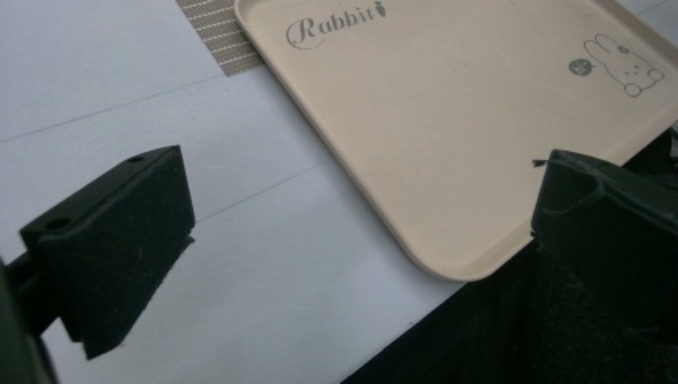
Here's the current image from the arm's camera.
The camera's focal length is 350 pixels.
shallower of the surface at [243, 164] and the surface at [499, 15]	the surface at [243, 164]
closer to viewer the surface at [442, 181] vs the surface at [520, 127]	the surface at [442, 181]
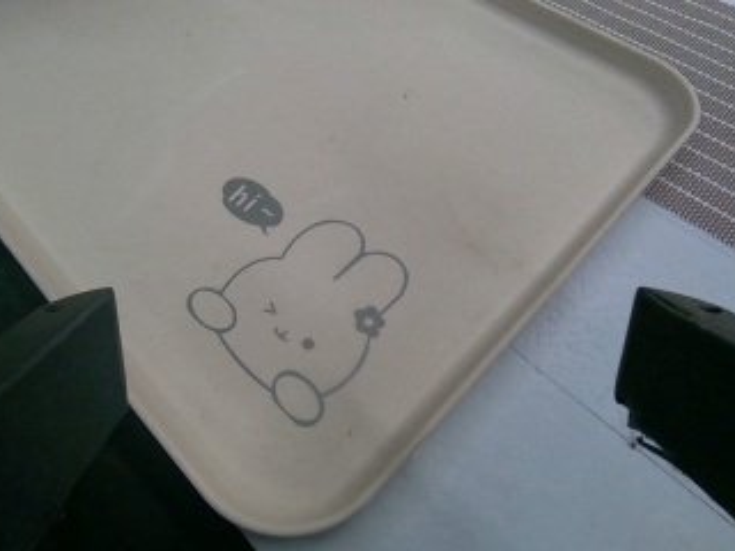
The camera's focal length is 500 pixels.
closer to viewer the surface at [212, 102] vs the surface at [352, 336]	the surface at [352, 336]
